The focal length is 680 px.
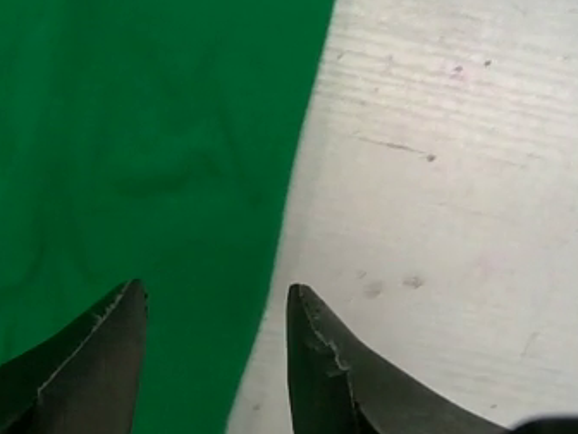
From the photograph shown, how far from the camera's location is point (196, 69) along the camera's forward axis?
262 millimetres

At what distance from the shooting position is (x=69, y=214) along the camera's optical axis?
268mm

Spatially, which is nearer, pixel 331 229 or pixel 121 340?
pixel 121 340

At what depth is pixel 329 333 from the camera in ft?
0.38

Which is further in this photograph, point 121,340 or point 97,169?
point 97,169

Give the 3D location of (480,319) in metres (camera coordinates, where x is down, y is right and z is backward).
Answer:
(0.040, 0.074, -0.266)

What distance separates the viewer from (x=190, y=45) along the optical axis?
10.30 inches

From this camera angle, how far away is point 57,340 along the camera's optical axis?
0.11 meters

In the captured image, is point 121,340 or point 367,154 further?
point 367,154

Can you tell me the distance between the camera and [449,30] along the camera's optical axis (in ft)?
0.85

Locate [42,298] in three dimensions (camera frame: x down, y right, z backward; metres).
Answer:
(0.033, -0.101, -0.270)

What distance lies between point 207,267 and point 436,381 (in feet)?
0.33

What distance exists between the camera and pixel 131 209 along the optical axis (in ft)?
0.88

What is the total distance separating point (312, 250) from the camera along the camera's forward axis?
0.27 meters

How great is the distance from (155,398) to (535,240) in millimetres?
161

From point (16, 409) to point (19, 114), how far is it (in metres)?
0.22

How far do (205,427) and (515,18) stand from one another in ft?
0.65

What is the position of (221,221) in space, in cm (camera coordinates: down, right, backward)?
(0.2, -2.7, -26.6)

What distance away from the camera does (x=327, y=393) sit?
9.1cm

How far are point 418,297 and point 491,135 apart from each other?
68 mm

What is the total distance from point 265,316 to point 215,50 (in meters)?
0.11
